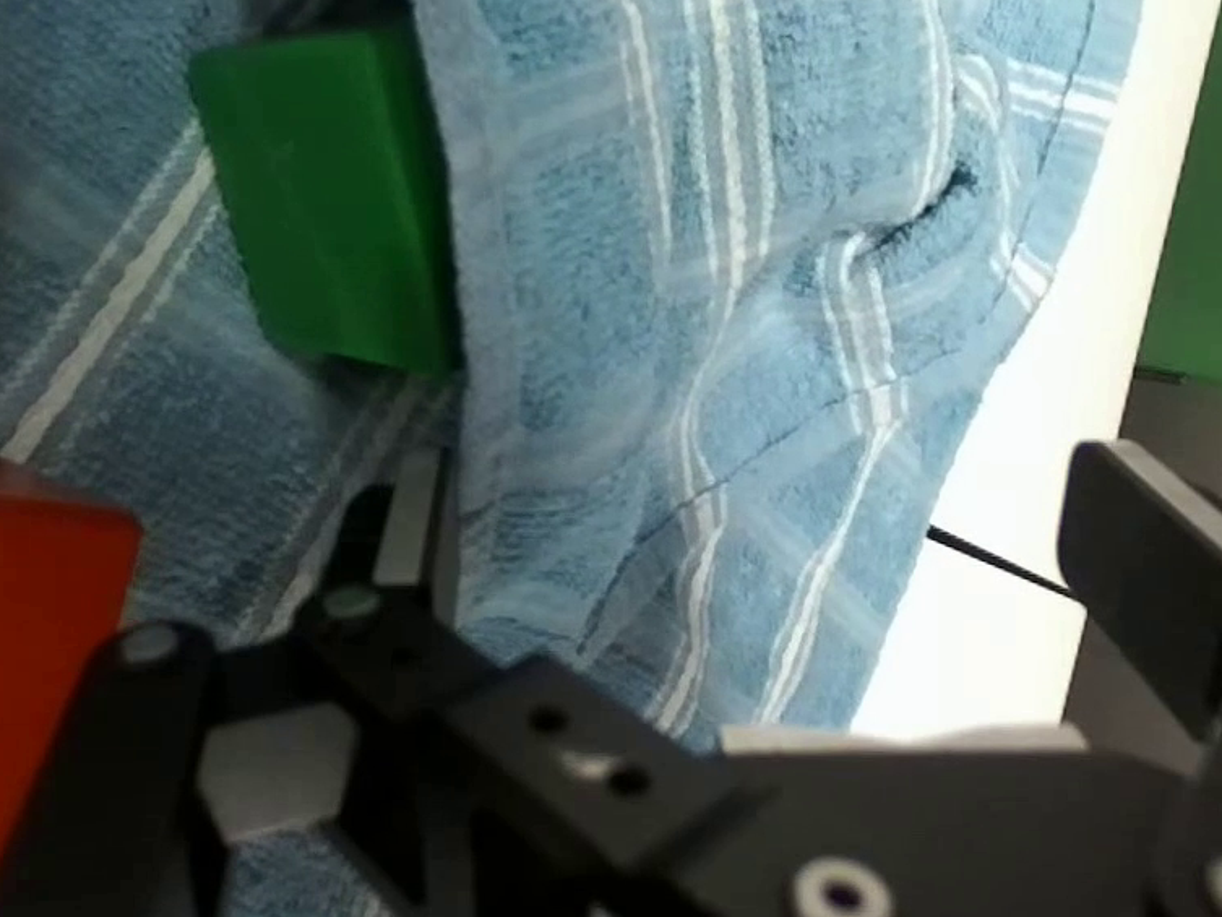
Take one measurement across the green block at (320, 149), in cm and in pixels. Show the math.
Real size ≈ 5.0 cm
Endpoints: (300, 37), (359, 358)
Size in pixels = sqrt((359 - 300)^2 + (358 - 37)^2) = 326 px
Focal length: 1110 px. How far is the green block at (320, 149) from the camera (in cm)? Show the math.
Distance = focal length * real size / size in pixels = 1110 * 5.0 / 326 = 17.0 cm
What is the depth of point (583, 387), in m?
0.172
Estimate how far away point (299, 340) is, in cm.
18.7
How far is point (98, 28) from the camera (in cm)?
16.6
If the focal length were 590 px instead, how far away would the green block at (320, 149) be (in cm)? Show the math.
Distance = focal length * real size / size in pixels = 590 * 5.0 / 326 = 9.0 cm
